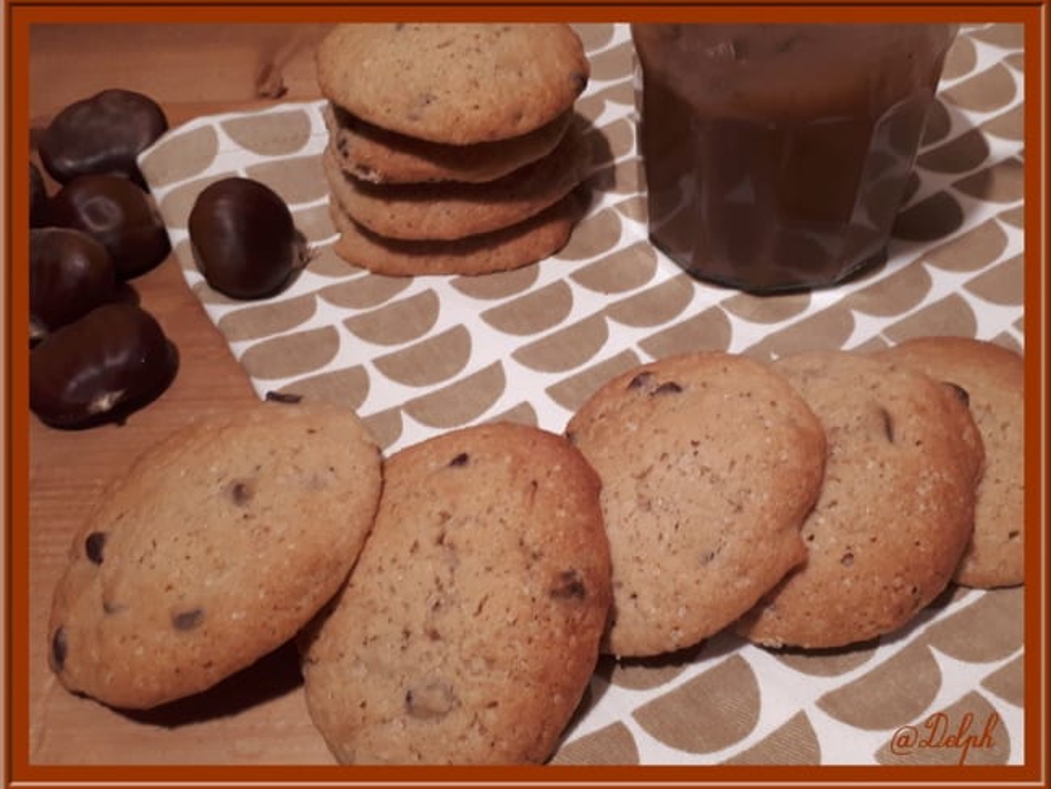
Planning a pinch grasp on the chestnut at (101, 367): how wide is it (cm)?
2.6 centimeters
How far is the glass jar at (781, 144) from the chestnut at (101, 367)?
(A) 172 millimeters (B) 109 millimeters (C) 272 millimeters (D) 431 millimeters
A
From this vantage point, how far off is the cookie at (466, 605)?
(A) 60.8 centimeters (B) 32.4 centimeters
B
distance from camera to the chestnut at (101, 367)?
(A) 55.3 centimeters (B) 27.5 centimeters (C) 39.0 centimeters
C
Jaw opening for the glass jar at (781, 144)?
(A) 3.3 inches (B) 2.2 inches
A
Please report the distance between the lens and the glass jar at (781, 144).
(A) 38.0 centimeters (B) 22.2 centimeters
A
